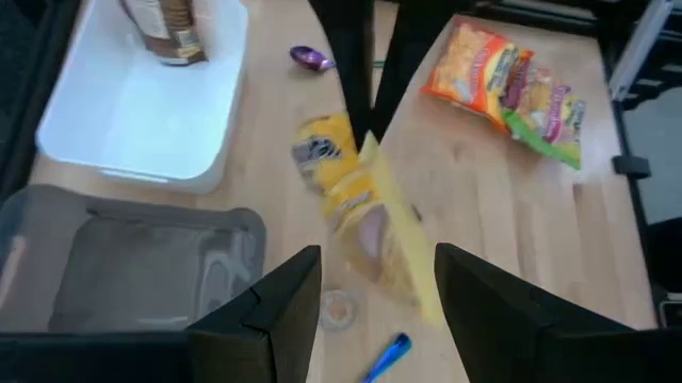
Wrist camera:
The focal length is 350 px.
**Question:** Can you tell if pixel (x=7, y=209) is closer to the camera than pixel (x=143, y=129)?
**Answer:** Yes

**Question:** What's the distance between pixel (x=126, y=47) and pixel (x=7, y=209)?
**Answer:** 20.7 cm

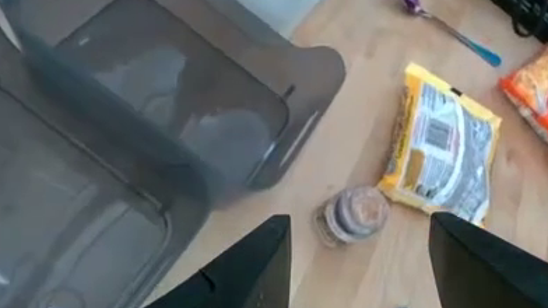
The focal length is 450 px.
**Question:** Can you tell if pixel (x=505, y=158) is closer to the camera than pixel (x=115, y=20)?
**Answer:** No

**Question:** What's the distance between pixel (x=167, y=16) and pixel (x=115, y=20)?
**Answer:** 4.2 cm

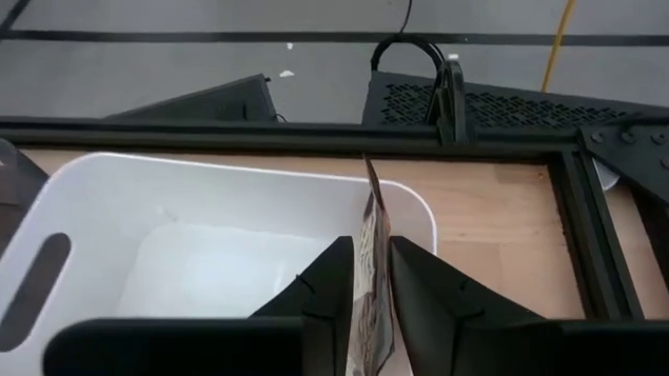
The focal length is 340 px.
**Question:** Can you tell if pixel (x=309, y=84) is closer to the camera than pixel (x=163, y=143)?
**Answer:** No

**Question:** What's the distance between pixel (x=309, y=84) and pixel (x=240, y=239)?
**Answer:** 128.4 cm

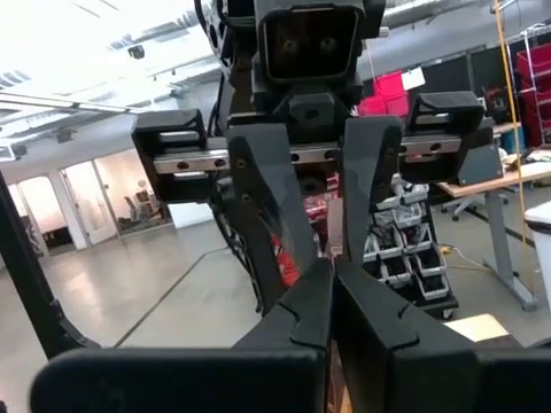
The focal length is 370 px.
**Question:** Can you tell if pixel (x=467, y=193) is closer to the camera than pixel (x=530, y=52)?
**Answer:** Yes

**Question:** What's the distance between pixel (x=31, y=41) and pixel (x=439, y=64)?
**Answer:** 451.6 cm

